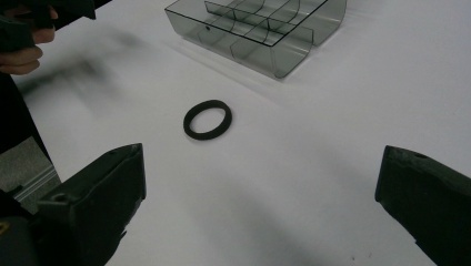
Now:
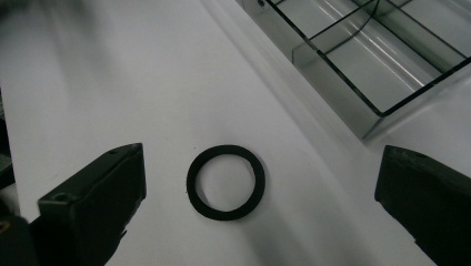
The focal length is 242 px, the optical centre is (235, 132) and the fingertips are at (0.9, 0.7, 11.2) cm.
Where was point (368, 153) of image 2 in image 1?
[284, 85]
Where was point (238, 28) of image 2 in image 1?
[200, 55]
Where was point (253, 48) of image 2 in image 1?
[211, 61]
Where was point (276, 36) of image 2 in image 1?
[221, 47]
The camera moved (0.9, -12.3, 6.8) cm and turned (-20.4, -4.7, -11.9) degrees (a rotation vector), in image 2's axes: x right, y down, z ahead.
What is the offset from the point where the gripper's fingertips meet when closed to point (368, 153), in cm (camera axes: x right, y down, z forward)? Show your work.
Same point in image 1: (284, 85)
Lens distortion: small
Corrected for the turn = (284, 85) rotated by (20.4, 4.7, 11.9) degrees = (334, -1)
Shift in y = -1 - 153 = -154 px
Pixels from centre = -1 - 132 = -133 px
Depth = (focal length × move down - pixels from centre × move ahead) / shift = (242 × (-12.3) - (-133) × 6.8) / (-154) = (-2976.6 - (-904.4)) / (-154) = -2072.2 / (-154) = 13.5 cm
Right of the camera = (x - centre x) × depth / focal length = (368 - 235) × 13.5 / 242 = 7.4 cm
Down from the camera = (y - centre y) × depth / focal length = (153 - 132) × 13.5 / 242 = 1.2 cm
Offset = (right, down, depth) - fingertips = (7.4, 1.2, 13.5) - (0.9, 0.7, 11.2) = (6.5, 0.5, 2.3) cm
Would the fingertips close on that exact spot? no
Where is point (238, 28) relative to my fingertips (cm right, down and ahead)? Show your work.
Same point in image 1: (200, 55)
Lens distortion: small
Corrected for the turn = (200, 55) rotated by (20.4, 4.7, 11.9) degrees = (245, -61)
Shift in y = -61 - 28 = -89 px
Pixels from centre = -61 - 132 = -193 px
Depth = (focal length × move down - pixels from centre × move ahead) / shift = (242 × (-12.3) - (-193) × 6.8) / (-89) = (-2976.6 - (-1312.4)) / (-89) = -1664.2 / (-89) = 18.7 cm
Right of the camera = (x - centre x) × depth / focal length = (238 - 235) × 18.7 / 242 = 0.2 cm
Down from the camera = (y - centre y) × depth / focal length = (28 - 132) × 18.7 / 242 = -8.0 cm
Offset = (right, down, depth) - fingertips = (0.2, -8.0, 18.7) - (0.9, 0.7, 11.2) = (-0.7, -8.7, 7.5) cm
Would the fingertips close on that exact spot? no
